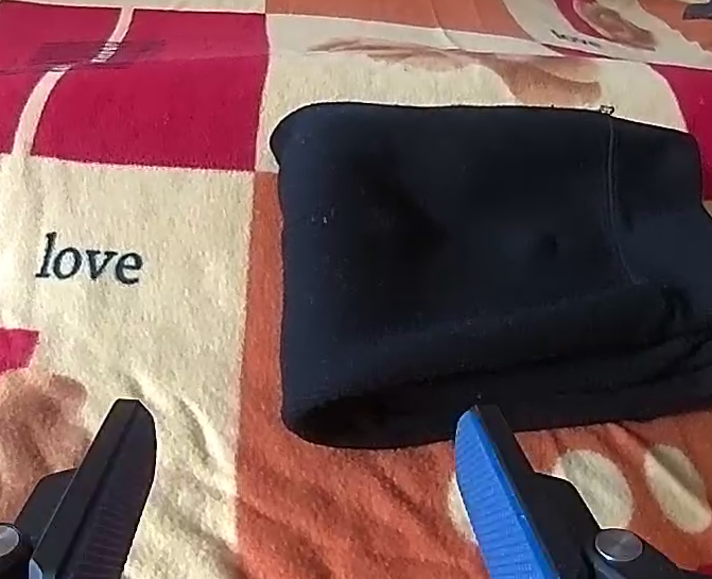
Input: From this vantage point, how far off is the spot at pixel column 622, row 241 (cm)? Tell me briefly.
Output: That's 26.2cm.
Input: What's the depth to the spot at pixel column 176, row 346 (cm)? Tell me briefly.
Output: Around 26.3cm.
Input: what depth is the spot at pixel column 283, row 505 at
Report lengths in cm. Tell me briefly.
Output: The depth is 21.3cm.
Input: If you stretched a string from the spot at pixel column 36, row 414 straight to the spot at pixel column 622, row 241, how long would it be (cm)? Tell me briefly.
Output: Best guess: 24.8cm.
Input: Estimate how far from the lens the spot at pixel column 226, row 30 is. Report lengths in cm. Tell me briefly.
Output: The depth is 51.5cm.
